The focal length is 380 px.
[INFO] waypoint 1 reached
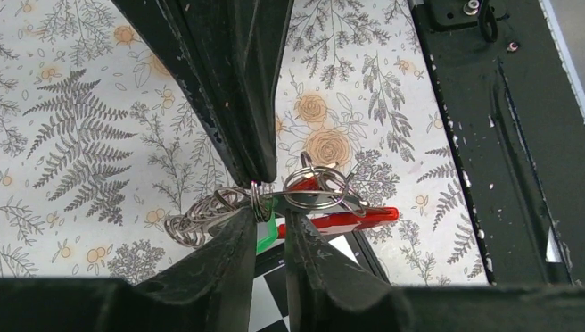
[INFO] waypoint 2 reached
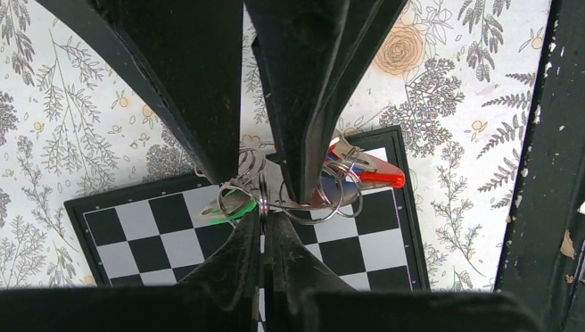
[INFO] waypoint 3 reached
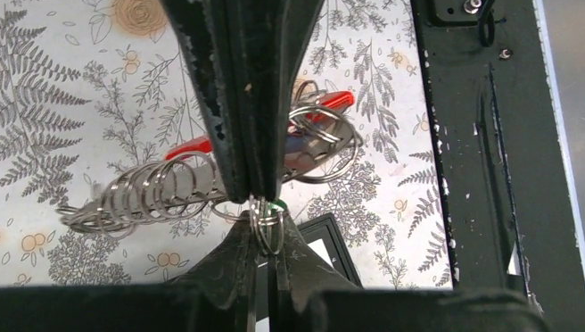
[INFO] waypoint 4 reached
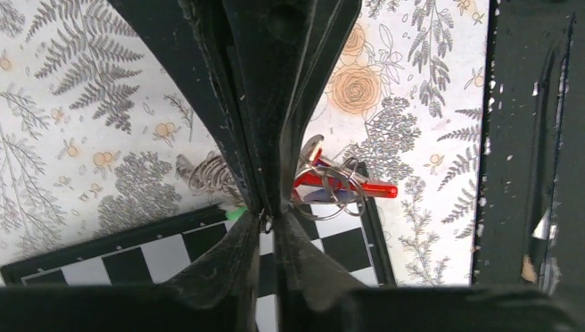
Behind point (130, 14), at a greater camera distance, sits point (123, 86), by 24 cm.
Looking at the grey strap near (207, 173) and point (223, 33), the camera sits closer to point (223, 33).
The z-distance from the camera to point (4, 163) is 32 cm.
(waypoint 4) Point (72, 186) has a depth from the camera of 32 cm.
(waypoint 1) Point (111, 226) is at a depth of 32 cm.
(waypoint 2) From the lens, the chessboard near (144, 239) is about 36 cm away.
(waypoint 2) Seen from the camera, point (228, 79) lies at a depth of 12 cm.
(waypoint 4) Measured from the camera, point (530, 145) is 33 cm away.
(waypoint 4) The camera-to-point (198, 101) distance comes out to 9 cm.
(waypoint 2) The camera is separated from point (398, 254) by 34 cm.
